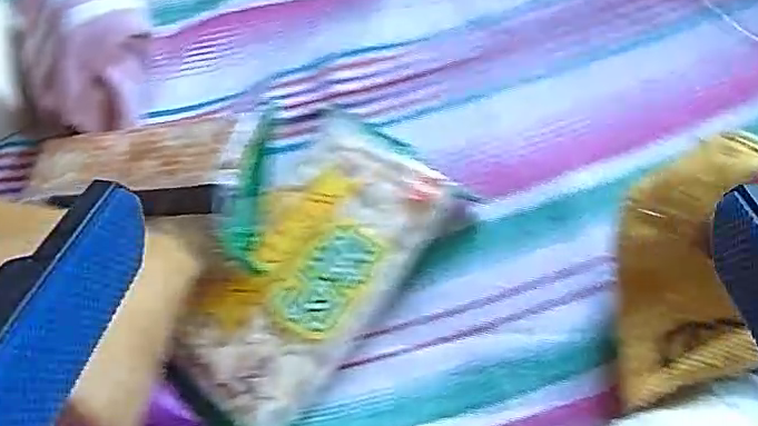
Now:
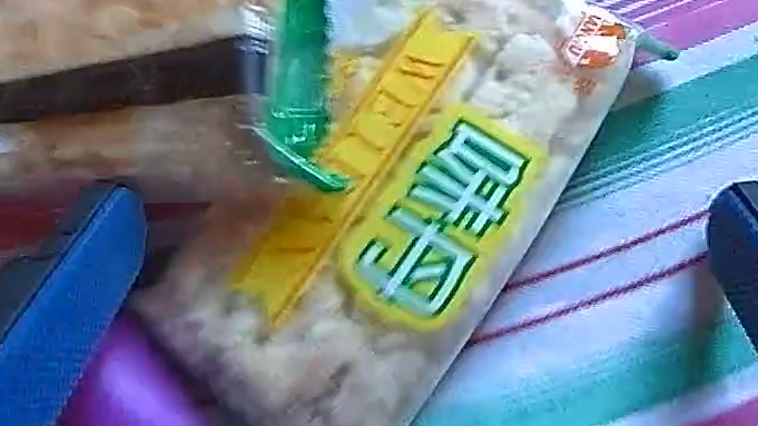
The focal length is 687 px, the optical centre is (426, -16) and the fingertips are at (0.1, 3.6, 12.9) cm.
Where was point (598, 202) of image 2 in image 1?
[431, 286]
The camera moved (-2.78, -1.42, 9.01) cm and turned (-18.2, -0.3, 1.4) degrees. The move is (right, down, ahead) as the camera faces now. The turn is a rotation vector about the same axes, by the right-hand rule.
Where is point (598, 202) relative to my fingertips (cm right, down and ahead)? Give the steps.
Match in image 1: (431, 286)
Lens distortion: significant, but it mostly cancels in the depth
With the camera's turn undone = (431, 286) rotated by (18.2, 0.3, -1.4) degrees = (438, 50)
Parallax in x = 438 − 598 = -160 px
Pixels from centre = 438 − 426 = 12 px
Depth = (focal length × move right − pixels from centre × move ahead) ÷ parallax = (687 × (-2.78) − 12 × 9.01) ÷ (-160) = (-1909.86 − 108.12) ÷ (-160) = -2017.98 ÷ (-160) = 12.6 cm
Right of the camera ≈ 3.3 cm
Down from the camera ≈ 4.2 cm
From the fingertips = (right, down, depth) − fingertips = (3.3, 4.2, 12.6) − (0.1, 3.6, 12.9) = (3.2, 0.6, -0.3) cm
Between the fingers? maybe
